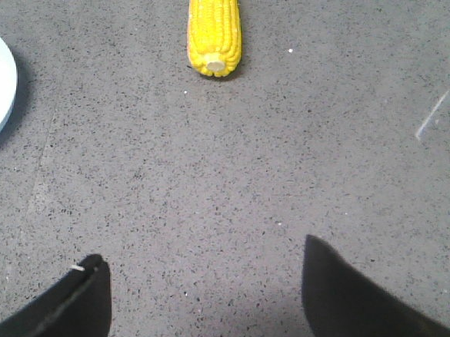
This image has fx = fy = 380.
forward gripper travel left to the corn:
272 mm.
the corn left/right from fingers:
6 mm right.
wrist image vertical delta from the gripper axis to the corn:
71 mm up.
